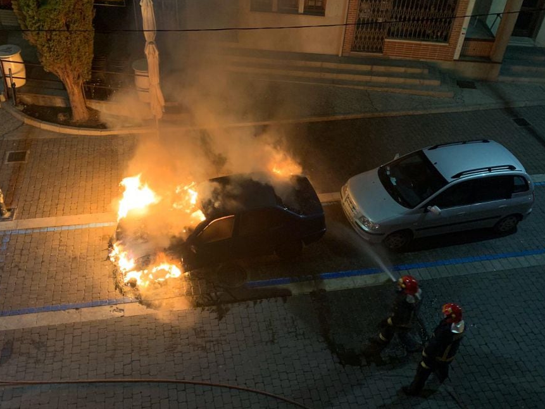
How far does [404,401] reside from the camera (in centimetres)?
822

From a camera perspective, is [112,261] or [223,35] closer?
[112,261]

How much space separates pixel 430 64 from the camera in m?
17.1

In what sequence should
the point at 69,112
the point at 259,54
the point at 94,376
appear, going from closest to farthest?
the point at 94,376, the point at 69,112, the point at 259,54

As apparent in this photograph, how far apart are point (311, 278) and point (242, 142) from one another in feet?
16.2

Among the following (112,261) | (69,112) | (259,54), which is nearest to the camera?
(112,261)

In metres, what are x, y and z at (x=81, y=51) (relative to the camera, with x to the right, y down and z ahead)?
(-4.98, -3.99, 12.26)

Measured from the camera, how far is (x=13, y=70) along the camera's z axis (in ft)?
45.8

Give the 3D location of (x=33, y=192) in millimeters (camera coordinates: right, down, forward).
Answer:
(-5719, -279, 11318)

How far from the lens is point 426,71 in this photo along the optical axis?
16.6m

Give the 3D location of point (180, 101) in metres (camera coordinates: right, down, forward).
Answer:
(-2.79, -3.13, 14.49)

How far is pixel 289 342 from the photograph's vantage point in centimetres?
884

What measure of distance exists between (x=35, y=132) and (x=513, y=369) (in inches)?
498

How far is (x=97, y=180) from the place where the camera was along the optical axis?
11770 millimetres

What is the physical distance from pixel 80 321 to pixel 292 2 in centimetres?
1261

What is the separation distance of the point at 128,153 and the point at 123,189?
1.57 m

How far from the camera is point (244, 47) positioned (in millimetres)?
16952

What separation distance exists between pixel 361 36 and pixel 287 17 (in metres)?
2.71

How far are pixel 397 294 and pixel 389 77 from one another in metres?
9.75

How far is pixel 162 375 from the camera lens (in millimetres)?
8206

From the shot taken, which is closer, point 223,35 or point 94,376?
point 94,376

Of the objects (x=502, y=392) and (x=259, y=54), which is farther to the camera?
(x=259, y=54)

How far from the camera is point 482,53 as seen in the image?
1702 centimetres
